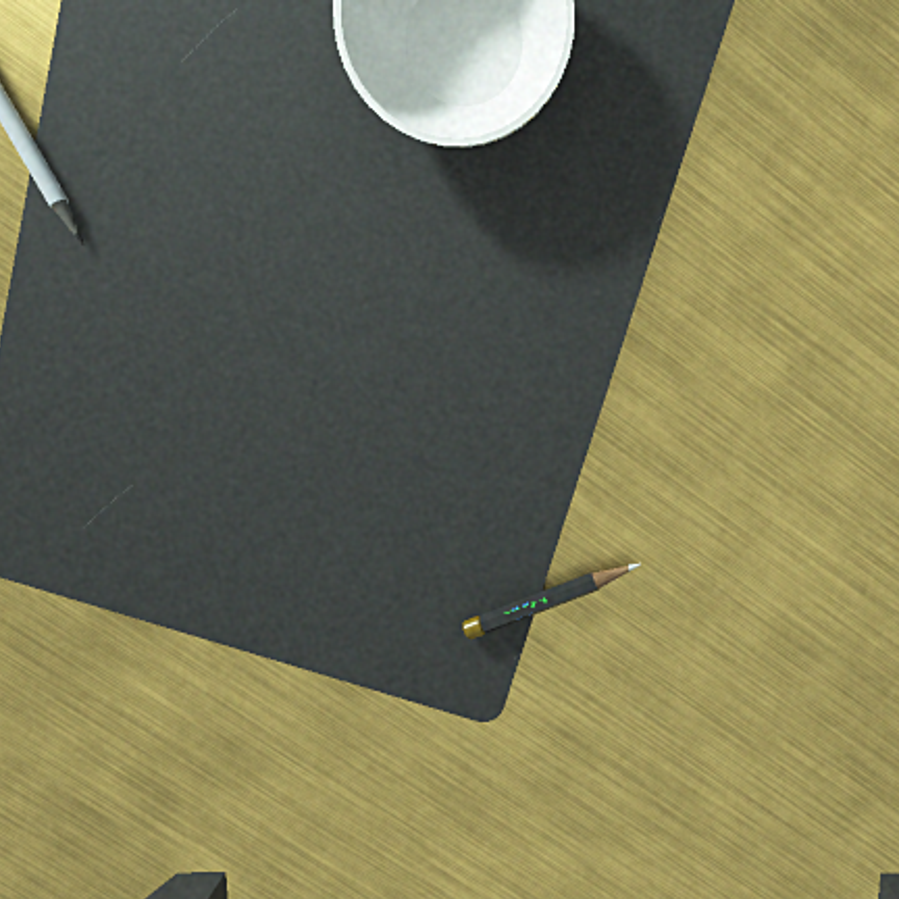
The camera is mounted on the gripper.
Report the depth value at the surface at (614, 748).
43.0 cm
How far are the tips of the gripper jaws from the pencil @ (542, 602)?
31.8 cm
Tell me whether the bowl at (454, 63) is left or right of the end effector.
left
